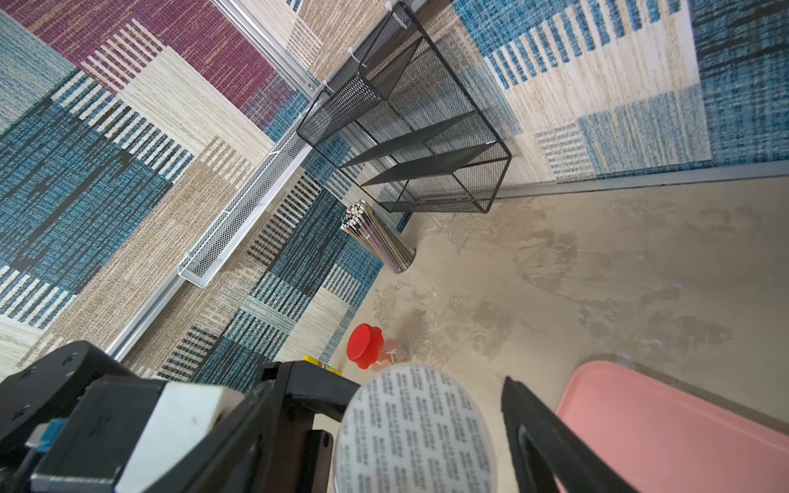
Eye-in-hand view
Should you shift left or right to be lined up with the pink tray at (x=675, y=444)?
right
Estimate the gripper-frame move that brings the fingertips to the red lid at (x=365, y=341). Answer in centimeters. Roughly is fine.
5 cm to the left, 27 cm down and 30 cm forward
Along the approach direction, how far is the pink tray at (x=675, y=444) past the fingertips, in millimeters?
89 mm
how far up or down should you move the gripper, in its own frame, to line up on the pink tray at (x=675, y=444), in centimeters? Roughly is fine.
18 cm down
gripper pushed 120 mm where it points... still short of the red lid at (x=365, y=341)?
yes
